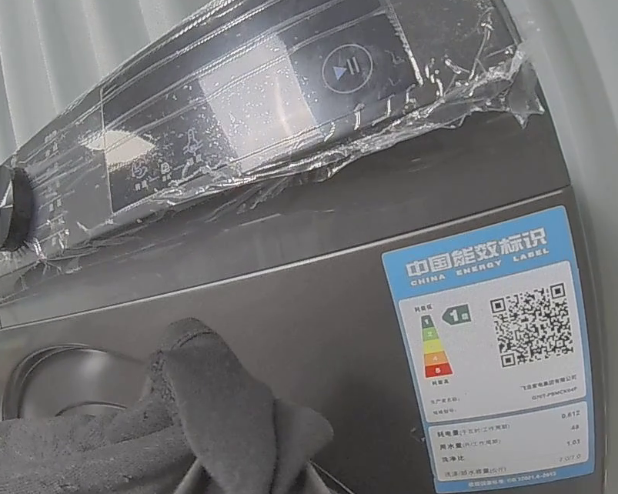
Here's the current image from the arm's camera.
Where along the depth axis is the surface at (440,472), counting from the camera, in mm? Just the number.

160

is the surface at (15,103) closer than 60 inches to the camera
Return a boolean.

True

